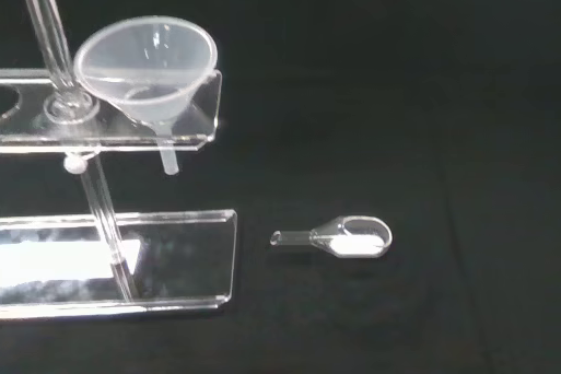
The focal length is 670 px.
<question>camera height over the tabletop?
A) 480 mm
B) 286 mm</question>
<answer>A</answer>
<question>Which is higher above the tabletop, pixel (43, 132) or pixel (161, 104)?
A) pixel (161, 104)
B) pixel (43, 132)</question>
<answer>A</answer>
